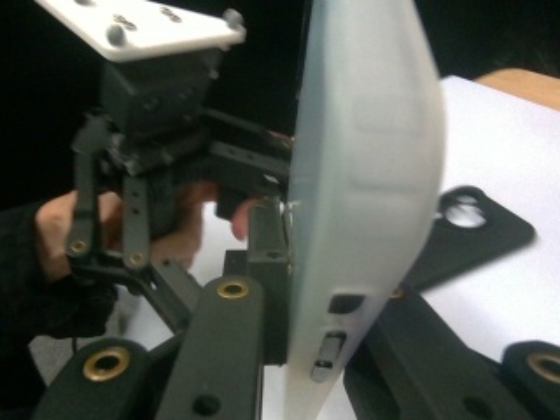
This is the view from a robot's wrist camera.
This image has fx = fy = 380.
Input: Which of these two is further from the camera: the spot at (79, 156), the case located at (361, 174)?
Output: the spot at (79, 156)
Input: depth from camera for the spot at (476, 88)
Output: 512 mm
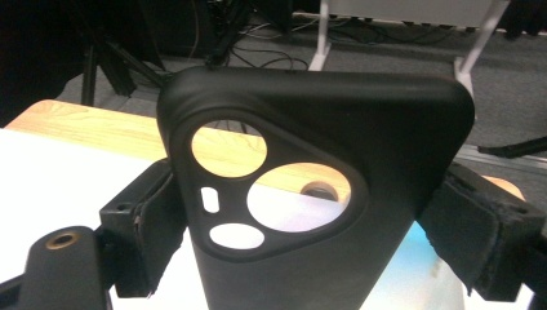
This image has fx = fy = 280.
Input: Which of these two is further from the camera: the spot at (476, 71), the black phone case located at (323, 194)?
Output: the spot at (476, 71)
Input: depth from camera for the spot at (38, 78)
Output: 1163 mm
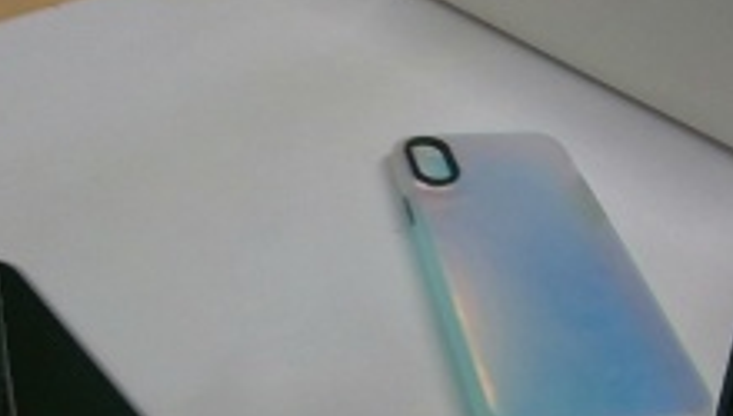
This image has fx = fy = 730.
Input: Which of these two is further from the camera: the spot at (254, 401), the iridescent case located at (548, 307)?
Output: the iridescent case located at (548, 307)
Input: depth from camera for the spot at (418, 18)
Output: 409 mm
